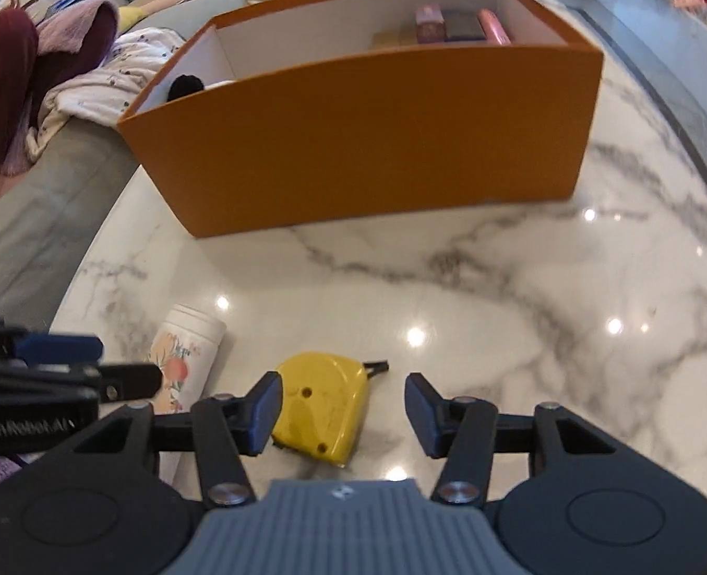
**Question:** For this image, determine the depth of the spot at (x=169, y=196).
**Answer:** 10.0 inches

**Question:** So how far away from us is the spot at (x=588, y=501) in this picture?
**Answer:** 1.9 inches

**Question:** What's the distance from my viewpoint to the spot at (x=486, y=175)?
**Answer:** 9.2 inches

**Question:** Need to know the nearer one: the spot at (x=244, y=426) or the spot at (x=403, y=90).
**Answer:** The spot at (x=244, y=426)

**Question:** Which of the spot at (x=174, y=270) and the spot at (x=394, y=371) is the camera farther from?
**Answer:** The spot at (x=174, y=270)

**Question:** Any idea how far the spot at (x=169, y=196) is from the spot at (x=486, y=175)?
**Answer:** 8.6 inches

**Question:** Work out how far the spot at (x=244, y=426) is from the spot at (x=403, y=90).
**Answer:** 6.9 inches

